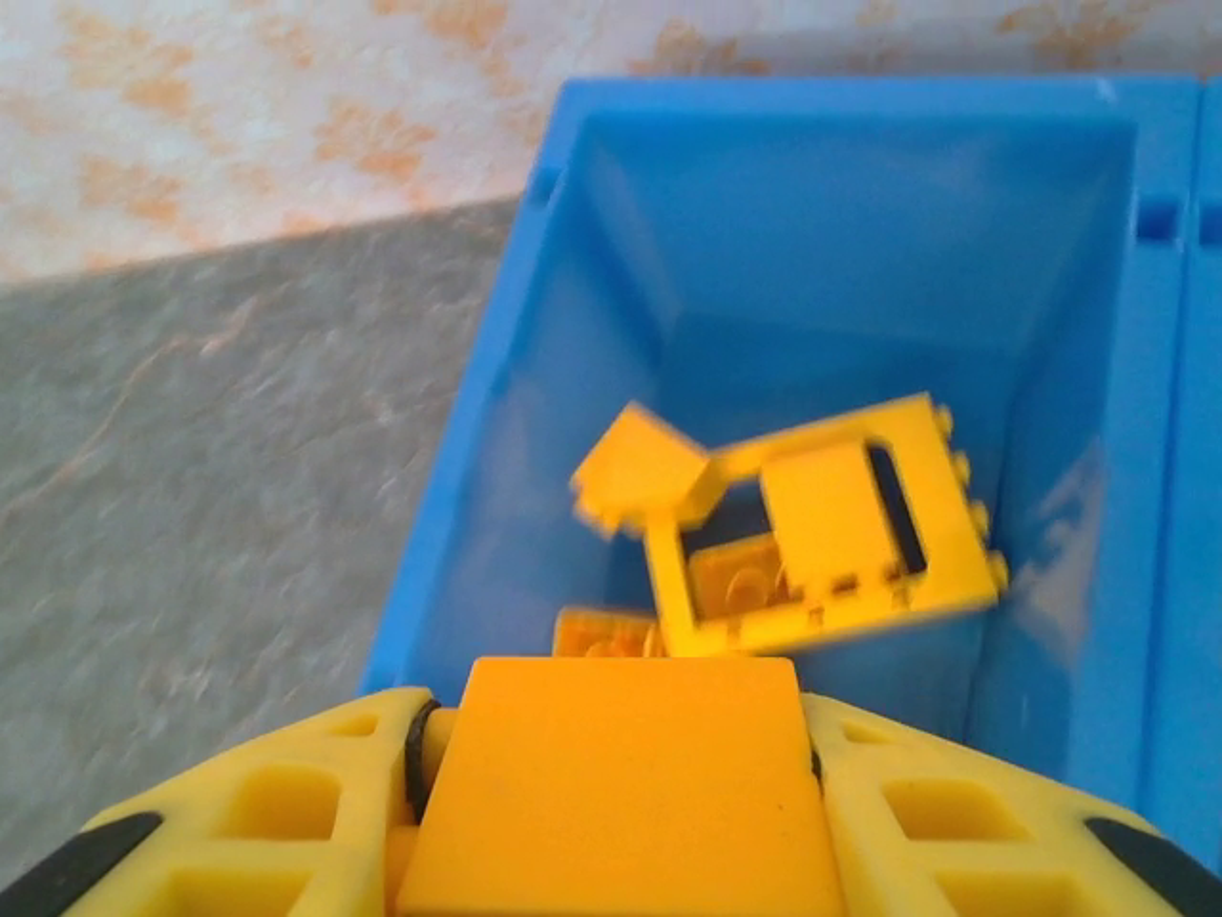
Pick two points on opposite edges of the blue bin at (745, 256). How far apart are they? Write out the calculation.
Actual size ≈ 15.1 cm
Edges: (478, 340), (1163, 442)
Size in the image = √((1163 - 478)² + (442 - 340)²) = 693 px
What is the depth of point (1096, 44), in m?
0.27
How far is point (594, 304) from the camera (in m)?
0.23
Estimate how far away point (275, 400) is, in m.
0.35
